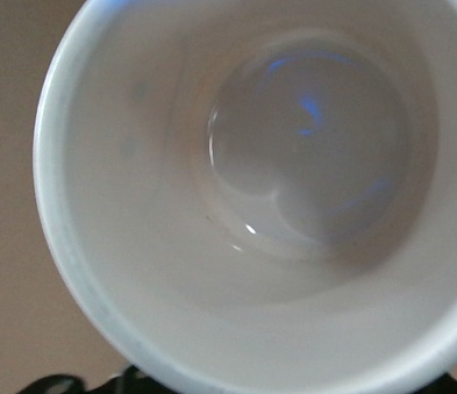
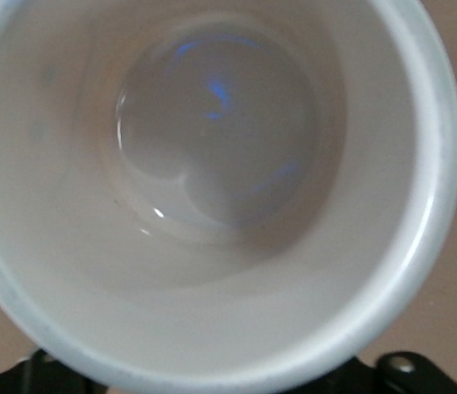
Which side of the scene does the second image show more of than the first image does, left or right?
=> right
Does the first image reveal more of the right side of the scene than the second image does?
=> no
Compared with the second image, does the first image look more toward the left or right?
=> left
